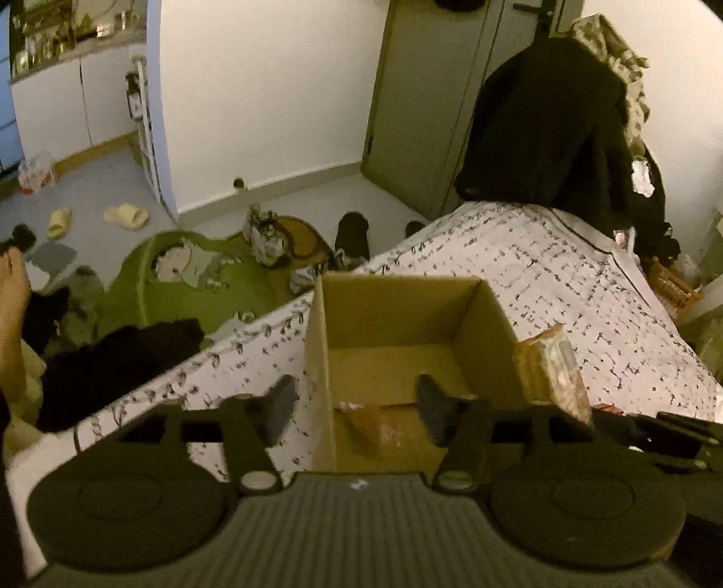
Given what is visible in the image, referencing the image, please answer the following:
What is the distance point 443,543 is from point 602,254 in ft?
2.111

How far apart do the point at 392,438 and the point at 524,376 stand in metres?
0.152

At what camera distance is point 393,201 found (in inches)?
56.71

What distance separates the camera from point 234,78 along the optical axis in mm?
883

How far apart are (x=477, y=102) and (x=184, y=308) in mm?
929

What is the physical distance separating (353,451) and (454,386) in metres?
0.120

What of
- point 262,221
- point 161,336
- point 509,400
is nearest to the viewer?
point 509,400

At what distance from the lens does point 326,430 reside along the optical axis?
0.189 metres

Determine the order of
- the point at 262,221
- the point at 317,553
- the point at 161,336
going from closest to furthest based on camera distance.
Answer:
the point at 317,553 → the point at 161,336 → the point at 262,221

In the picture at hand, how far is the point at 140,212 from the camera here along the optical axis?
1098mm

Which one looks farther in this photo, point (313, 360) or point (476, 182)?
point (476, 182)

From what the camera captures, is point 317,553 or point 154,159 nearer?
point 317,553

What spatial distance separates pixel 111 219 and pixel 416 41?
55.81 inches

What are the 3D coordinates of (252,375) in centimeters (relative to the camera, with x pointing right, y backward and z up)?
(-9.9, -29.9, -6.9)

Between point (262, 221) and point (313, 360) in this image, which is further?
point (262, 221)

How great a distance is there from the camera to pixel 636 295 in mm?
449

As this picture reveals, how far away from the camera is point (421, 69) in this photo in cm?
107.9

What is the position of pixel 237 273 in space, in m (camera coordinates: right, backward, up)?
(-0.374, -1.003, 0.086)

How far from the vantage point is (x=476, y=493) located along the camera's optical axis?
55mm

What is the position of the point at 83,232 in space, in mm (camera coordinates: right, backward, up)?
(-1142, -1033, 288)

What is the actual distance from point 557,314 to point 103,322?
109.5 cm

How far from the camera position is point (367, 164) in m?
1.533

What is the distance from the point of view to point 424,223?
135.6cm
